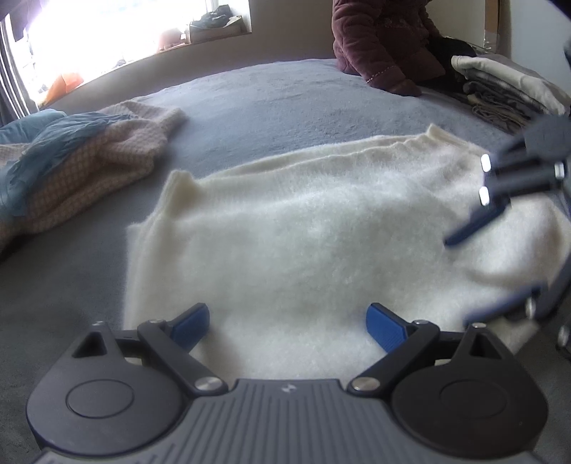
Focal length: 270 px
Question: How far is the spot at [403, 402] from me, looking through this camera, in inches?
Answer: 2.1 inches.

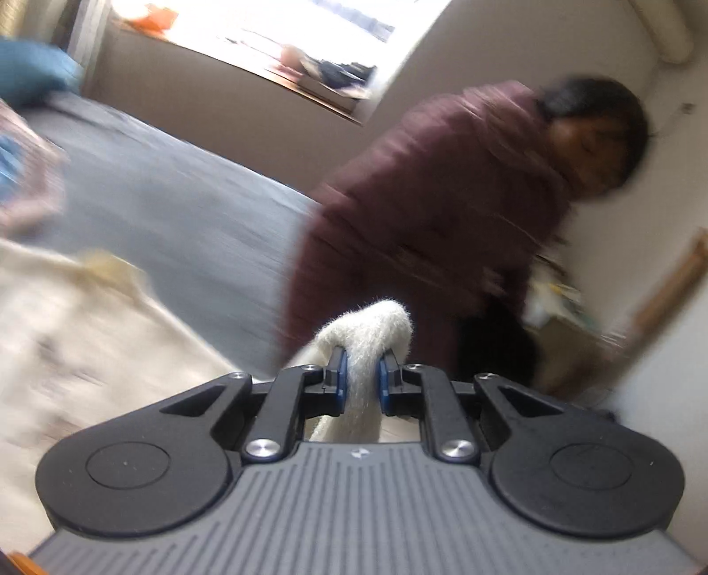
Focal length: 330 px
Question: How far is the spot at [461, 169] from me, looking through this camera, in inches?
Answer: 16.0 inches.

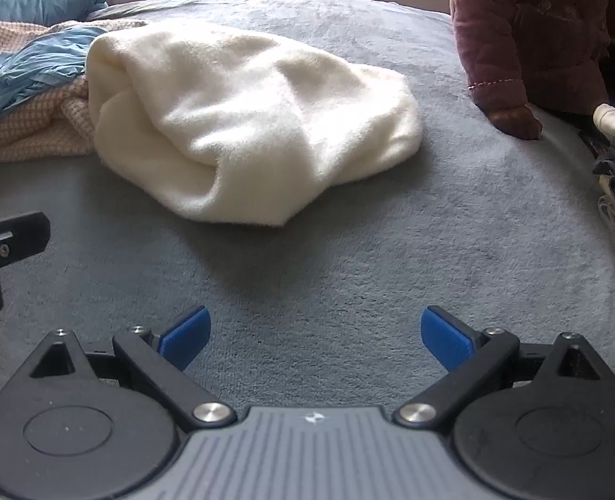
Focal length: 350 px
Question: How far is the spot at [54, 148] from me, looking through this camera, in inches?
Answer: 14.0 inches.

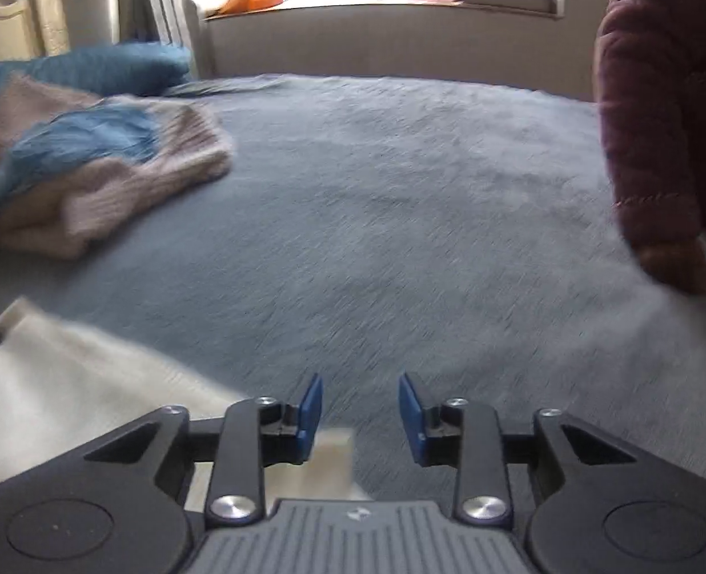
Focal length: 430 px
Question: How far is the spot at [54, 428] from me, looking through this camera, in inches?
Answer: 8.9 inches.

